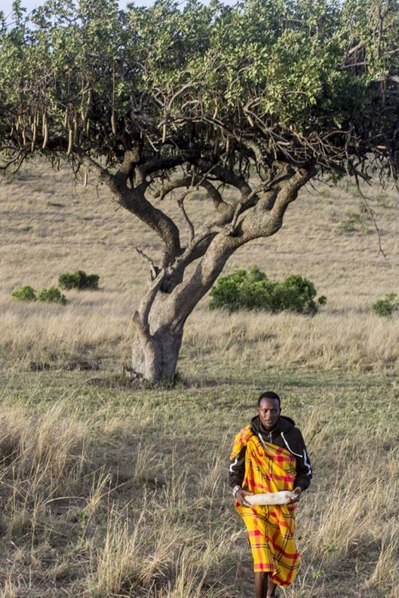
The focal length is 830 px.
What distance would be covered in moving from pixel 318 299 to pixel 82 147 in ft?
40.8

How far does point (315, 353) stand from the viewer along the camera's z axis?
1514 centimetres

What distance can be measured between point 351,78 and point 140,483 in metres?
5.32

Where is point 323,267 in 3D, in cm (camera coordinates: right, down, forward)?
(579, -147, 3841)

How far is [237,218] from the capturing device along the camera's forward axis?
12.0 meters

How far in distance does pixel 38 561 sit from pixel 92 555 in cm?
35

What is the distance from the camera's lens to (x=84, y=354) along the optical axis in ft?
48.6

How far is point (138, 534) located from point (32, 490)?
1.12 m

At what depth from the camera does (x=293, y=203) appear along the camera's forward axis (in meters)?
56.6

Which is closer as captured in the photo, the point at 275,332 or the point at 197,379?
the point at 197,379

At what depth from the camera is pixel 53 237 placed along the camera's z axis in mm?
42868

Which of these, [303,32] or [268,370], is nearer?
[303,32]

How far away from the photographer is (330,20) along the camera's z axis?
10939mm

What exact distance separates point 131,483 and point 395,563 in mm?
2443

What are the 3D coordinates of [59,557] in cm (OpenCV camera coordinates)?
(-92, 170, 543)

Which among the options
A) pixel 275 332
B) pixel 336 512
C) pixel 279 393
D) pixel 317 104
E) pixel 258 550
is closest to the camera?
pixel 258 550

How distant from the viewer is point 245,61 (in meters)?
9.96

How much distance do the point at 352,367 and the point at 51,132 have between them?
656cm

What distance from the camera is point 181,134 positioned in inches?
466

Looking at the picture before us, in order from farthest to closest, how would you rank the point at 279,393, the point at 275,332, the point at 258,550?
the point at 275,332
the point at 279,393
the point at 258,550

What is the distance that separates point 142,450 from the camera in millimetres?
8132

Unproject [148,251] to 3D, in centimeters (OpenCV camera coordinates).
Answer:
(-252, -237, 4111)

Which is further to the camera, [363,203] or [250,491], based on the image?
[363,203]
